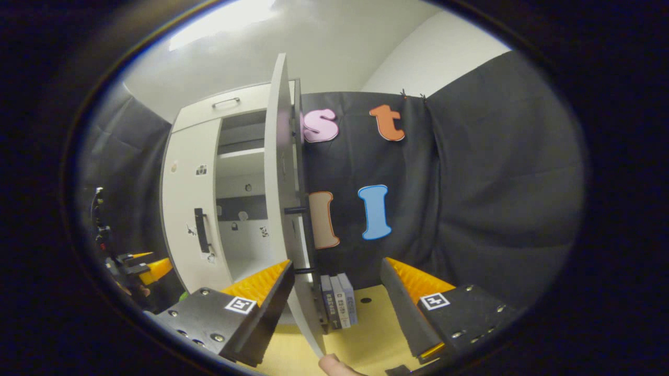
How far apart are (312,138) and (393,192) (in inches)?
19.50

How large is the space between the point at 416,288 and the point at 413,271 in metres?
0.024

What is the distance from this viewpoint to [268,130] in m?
0.186

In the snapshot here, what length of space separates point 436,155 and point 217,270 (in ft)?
3.545

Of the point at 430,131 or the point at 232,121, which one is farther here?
the point at 430,131

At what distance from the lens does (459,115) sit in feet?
1.845

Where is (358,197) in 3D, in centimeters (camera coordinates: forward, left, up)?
(77.0, -10.5, -2.6)

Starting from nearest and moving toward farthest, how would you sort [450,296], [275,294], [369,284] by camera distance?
[450,296] → [275,294] → [369,284]

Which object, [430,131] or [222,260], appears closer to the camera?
[222,260]

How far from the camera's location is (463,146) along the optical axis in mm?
581

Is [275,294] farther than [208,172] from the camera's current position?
No

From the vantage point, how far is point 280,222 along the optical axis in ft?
0.571

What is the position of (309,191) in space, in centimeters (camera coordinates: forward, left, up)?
(76.3, 11.9, 0.4)

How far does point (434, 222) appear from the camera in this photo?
0.752 metres

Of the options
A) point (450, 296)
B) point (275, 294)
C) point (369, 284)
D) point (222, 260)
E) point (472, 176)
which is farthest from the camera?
point (369, 284)

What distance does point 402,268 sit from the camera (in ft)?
0.393

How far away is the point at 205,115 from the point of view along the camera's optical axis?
39.0 centimetres

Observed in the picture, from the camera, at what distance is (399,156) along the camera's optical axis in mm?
783

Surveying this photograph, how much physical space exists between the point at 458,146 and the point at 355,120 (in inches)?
21.27

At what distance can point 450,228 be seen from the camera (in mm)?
671

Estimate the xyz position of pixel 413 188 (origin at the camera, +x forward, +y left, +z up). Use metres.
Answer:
(0.757, -0.378, 0.021)

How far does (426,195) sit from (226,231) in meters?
0.999

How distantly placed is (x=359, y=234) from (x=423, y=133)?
67.4 cm
